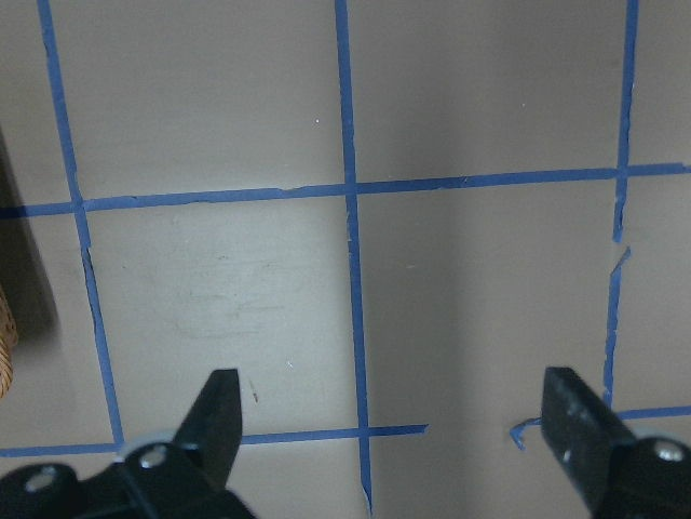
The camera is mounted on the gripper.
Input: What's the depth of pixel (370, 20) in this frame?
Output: about 16.2 inches
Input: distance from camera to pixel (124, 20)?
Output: about 16.1 inches
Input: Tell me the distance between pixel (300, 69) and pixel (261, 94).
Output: about 1.5 inches
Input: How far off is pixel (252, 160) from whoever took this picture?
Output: about 17.1 inches
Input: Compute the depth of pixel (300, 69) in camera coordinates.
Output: about 16.5 inches
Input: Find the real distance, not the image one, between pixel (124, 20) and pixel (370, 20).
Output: about 7.9 inches
